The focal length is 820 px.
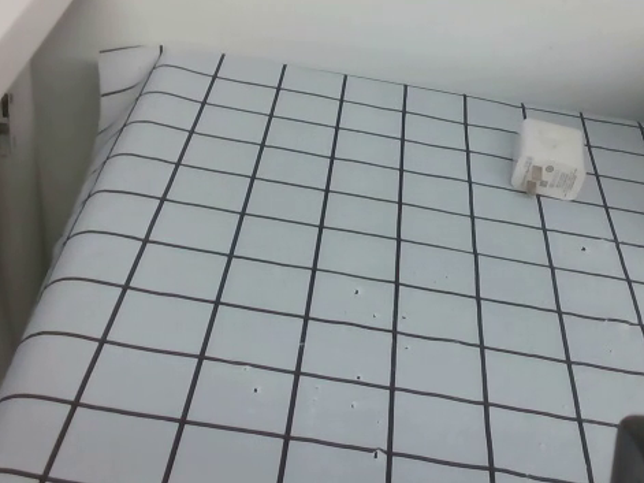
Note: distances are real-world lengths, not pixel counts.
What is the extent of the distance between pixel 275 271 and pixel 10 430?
6.30 inches

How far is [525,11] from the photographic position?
64.7cm

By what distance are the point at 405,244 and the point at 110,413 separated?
20.7 cm

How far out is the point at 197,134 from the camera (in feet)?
1.836

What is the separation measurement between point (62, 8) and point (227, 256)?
0.258 meters

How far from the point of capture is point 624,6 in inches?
25.22

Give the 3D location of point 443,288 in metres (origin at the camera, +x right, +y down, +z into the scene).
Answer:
(0.069, 0.027, 0.468)

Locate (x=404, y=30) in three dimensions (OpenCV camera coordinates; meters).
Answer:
(0.065, -0.168, 0.662)

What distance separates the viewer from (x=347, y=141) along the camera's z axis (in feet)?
1.908

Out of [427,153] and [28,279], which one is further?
[28,279]

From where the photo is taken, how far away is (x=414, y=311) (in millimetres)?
447

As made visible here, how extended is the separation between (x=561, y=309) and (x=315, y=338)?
149 millimetres

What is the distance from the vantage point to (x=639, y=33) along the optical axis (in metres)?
0.652

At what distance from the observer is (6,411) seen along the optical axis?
36.5 centimetres

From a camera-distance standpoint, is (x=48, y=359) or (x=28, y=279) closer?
(x=48, y=359)

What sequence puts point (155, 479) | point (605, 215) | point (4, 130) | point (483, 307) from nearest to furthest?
1. point (155, 479)
2. point (483, 307)
3. point (605, 215)
4. point (4, 130)

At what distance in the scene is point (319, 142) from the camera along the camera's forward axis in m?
0.574

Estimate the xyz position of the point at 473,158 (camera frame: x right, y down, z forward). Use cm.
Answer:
(10.9, -6.0, 59.2)

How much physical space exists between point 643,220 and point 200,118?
0.311 metres

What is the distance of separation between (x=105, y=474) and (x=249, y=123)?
301 millimetres

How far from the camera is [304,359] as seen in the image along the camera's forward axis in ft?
1.335

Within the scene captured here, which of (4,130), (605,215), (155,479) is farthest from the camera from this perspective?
(4,130)

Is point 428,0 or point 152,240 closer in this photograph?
point 152,240
